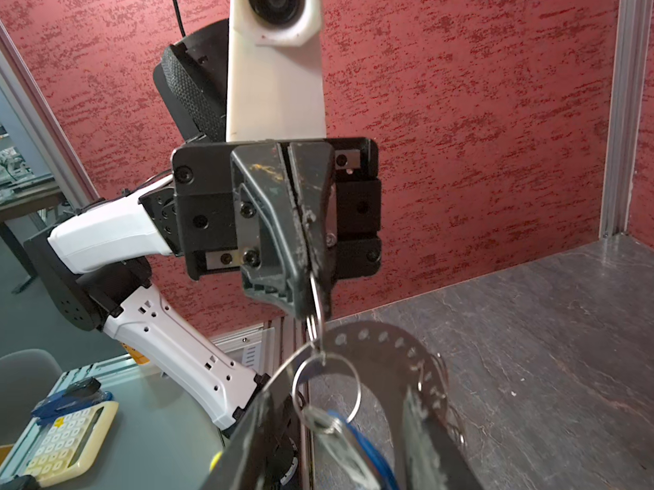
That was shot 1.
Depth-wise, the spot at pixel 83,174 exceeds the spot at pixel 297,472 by 9.0 centimetres.
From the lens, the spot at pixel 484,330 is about 64.7 centimetres away.
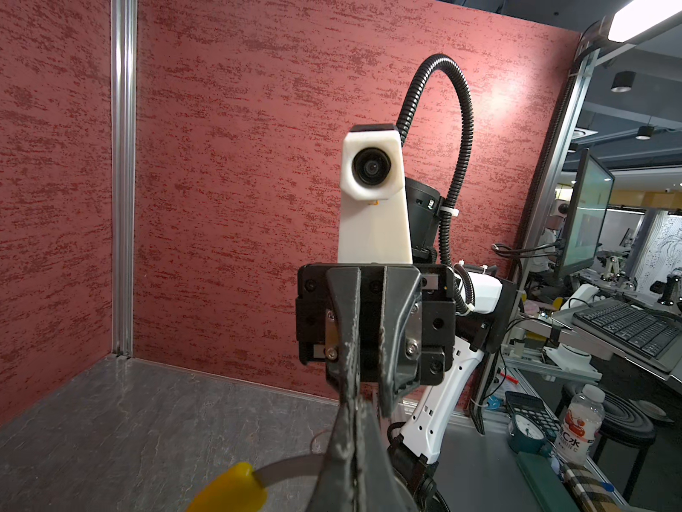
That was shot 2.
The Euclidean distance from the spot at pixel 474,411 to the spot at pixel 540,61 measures 83.6 centimetres.
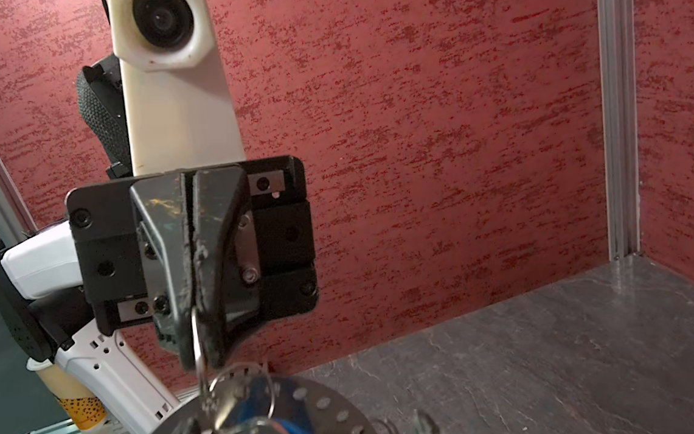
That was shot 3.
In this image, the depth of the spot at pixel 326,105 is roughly 67.1 centimetres.
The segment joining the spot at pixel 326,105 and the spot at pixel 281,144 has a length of 9.6 centimetres.
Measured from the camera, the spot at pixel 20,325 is 38.5 centimetres away.
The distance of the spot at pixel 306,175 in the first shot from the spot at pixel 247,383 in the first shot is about 40.4 centimetres.
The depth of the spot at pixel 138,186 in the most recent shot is 14.9 centimetres.
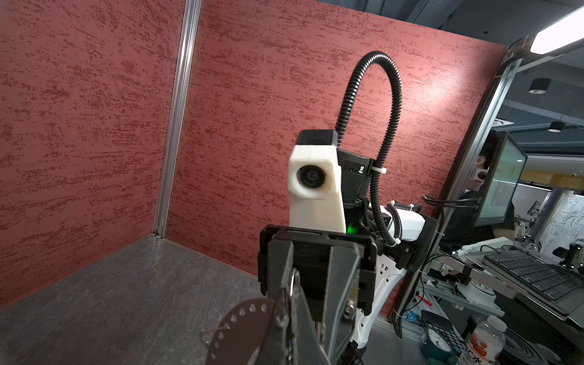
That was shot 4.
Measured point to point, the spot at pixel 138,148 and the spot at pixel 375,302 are 82.3 centimetres apart.
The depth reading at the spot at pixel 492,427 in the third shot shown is 58.7 centimetres.
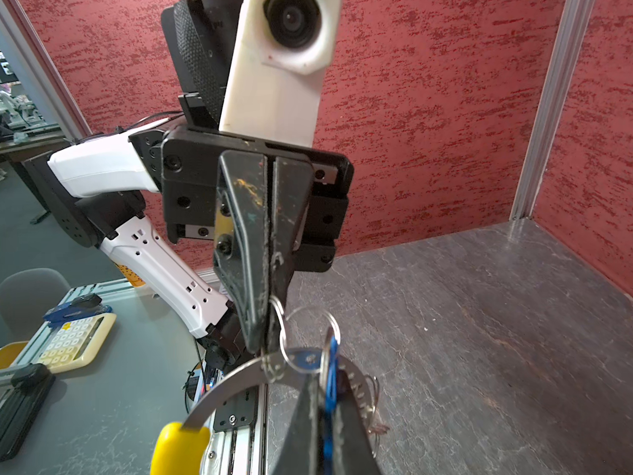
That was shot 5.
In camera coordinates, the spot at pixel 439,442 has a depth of 42.3 centimetres.
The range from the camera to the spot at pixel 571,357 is 48.2 centimetres.
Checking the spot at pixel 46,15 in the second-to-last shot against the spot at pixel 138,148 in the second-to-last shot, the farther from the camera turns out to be the spot at pixel 138,148 in the second-to-last shot.
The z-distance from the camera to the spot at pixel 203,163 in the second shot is 73.9 centimetres.
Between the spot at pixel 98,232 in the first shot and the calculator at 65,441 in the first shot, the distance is 52.5 centimetres.
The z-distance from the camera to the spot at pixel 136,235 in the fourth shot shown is 80.0 centimetres.
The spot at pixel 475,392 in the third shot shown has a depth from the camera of 64.2 centimetres.
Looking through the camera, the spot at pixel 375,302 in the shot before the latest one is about 44.8 centimetres away.
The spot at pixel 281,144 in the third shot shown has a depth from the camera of 67.5 centimetres.
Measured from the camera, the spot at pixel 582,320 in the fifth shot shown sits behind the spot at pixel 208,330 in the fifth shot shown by 8.2 centimetres.
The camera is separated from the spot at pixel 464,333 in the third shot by 75.1 centimetres.
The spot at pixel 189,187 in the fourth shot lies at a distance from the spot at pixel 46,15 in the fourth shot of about 56.8 centimetres.
